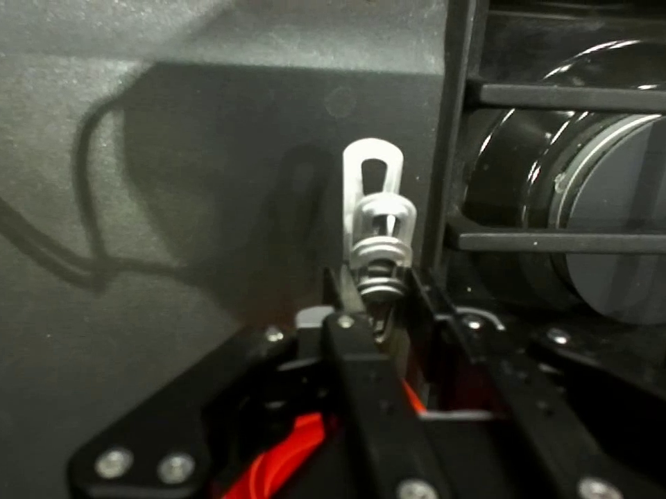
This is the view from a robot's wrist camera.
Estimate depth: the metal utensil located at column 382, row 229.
17.3 cm
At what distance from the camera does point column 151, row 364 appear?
22.1 cm
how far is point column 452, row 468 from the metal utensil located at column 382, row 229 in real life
9.8 cm
